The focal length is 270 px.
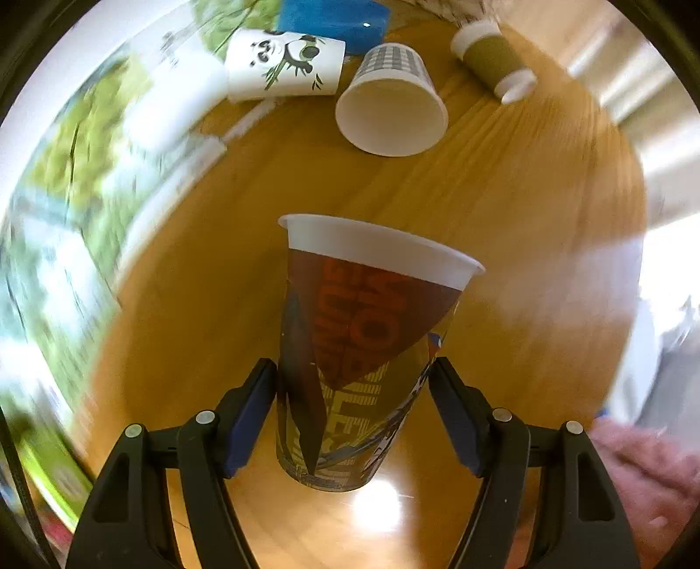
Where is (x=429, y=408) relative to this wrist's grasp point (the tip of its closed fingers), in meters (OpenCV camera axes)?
(0.056, 0.047, 0.042)

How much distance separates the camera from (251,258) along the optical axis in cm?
17.3

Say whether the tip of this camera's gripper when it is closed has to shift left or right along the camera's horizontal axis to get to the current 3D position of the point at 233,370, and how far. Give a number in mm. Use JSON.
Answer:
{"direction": "left", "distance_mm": 79}

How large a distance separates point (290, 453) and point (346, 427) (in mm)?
32

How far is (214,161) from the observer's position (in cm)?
17.4

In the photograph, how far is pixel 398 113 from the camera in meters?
0.146

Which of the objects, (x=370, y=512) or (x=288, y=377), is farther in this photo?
(x=370, y=512)

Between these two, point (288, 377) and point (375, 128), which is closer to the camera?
point (288, 377)

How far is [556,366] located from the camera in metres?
0.184

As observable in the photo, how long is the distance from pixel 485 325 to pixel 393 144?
149 mm

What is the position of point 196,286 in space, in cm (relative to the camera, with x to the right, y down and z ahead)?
(-10.9, -0.4, 16.8)

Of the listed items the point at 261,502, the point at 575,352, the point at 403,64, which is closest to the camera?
the point at 403,64

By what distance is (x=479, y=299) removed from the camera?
0.182 metres

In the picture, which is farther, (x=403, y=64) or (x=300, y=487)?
(x=300, y=487)

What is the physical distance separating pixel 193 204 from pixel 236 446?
0.179 m

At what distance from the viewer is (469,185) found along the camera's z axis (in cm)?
19.0

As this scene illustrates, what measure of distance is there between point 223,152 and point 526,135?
0.965ft

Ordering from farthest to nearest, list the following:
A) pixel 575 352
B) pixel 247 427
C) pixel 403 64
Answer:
1. pixel 575 352
2. pixel 403 64
3. pixel 247 427

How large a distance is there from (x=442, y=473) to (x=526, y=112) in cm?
37.9

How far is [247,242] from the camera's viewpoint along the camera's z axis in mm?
174

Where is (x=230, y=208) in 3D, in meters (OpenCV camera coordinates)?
(-0.087, -0.061, 0.175)

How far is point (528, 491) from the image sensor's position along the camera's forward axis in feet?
0.561

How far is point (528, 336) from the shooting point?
18.3cm

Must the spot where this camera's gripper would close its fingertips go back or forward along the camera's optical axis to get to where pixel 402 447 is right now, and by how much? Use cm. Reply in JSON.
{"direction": "forward", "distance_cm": 3.9}

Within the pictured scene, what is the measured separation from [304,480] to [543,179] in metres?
0.304

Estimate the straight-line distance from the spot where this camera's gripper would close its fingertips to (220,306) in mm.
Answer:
100

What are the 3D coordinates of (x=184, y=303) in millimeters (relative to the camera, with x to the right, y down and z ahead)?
(-119, 8, 167)
